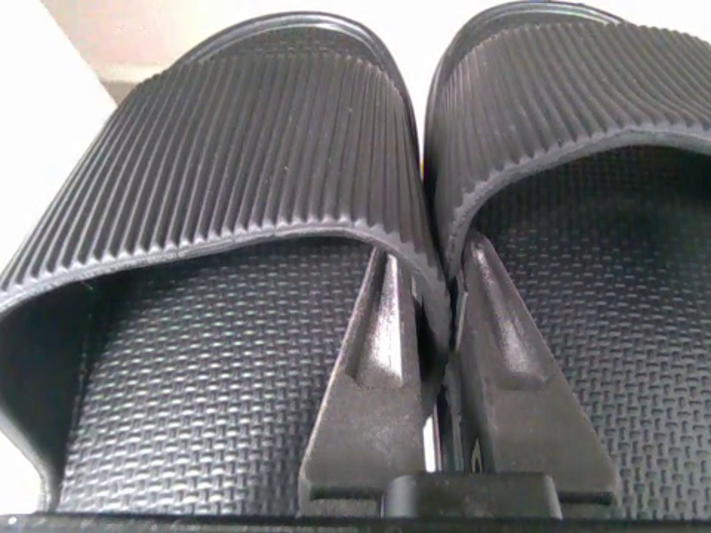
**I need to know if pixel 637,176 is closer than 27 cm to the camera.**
yes

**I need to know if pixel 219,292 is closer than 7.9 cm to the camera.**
no

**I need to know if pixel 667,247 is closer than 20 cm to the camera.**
yes

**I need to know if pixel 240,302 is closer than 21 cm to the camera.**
yes

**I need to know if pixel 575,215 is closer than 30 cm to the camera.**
yes

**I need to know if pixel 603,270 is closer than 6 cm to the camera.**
no

